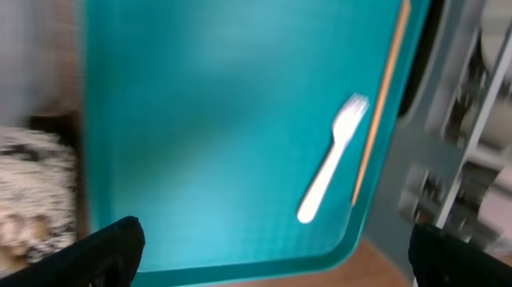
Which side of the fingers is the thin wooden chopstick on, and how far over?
5.2 inches right.

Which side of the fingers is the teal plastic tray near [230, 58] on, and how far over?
1.7 inches left.

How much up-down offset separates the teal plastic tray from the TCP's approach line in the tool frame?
0.8 inches up.

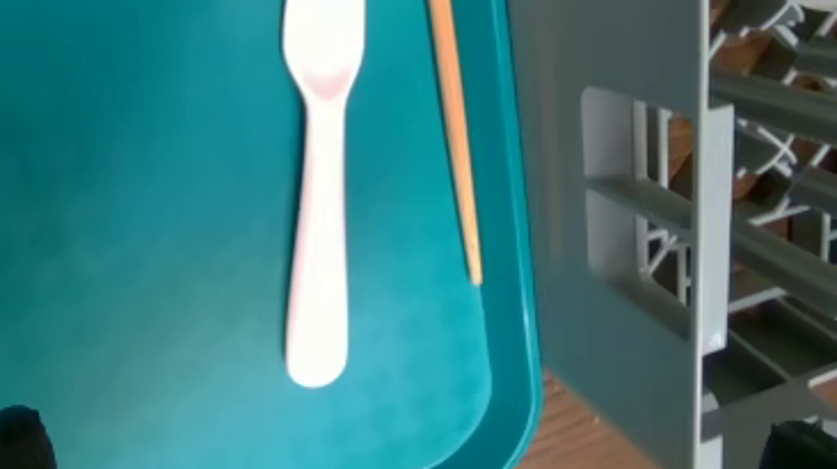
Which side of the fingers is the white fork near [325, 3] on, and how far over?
1.0 inches left.

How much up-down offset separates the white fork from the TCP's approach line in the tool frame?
0.9 inches up.

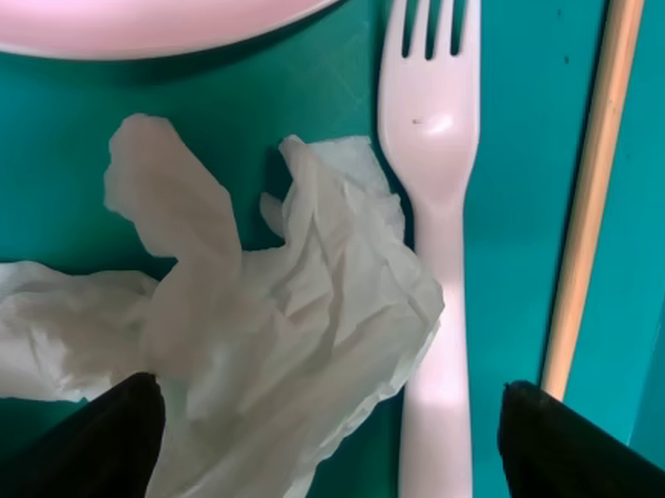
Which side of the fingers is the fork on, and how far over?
0.9 inches right.

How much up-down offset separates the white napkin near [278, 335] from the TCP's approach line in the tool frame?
0.3 inches up.

